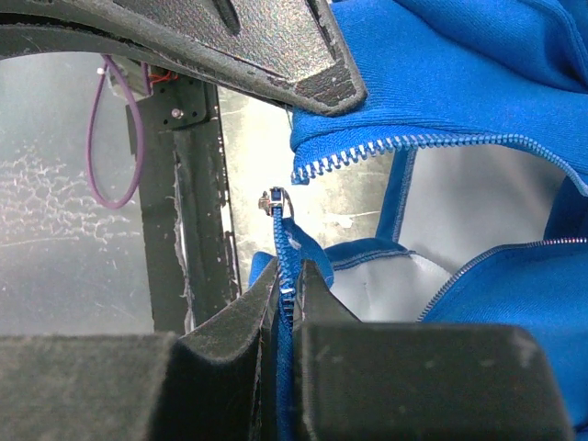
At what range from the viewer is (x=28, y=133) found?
56.6 cm

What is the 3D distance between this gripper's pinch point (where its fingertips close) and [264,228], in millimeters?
302

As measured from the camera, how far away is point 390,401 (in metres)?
0.03

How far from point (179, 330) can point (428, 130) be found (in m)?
0.43

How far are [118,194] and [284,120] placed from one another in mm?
234

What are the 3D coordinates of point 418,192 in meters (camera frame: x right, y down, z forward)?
(0.125, -0.028, 0.395)

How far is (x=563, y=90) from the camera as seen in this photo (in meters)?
0.13

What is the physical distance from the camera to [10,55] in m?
0.13

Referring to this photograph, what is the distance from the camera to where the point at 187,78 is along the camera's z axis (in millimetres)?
481

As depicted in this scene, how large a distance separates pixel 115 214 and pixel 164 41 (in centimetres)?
45.8

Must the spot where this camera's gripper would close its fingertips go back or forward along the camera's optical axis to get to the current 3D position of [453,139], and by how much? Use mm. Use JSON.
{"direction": "back", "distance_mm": 38}

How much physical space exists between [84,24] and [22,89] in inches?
23.27

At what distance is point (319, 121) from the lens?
0.10 m

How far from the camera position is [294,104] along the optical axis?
0.10 m

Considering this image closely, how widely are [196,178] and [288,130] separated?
0.12 meters

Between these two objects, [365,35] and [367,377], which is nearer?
[367,377]

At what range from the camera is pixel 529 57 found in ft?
0.40

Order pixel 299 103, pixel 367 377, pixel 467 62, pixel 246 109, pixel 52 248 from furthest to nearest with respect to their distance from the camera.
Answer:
pixel 52 248 > pixel 246 109 > pixel 467 62 > pixel 299 103 > pixel 367 377

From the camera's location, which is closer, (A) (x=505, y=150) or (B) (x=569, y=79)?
(B) (x=569, y=79)

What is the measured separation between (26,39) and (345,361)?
13.6 centimetres

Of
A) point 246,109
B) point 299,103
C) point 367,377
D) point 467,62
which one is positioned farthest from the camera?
point 246,109

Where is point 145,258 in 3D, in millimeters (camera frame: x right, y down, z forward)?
(-180, 46, 492)

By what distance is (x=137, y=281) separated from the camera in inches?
19.47

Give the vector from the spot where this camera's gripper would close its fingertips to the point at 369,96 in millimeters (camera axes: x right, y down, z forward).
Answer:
(21, -52, -39)

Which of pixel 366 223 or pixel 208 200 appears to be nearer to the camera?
pixel 366 223

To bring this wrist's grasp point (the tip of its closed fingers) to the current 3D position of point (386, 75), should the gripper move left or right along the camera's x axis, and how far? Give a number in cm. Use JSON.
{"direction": "right", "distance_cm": 2.6}

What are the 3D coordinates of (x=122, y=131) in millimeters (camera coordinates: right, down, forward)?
(-217, -113, 514)
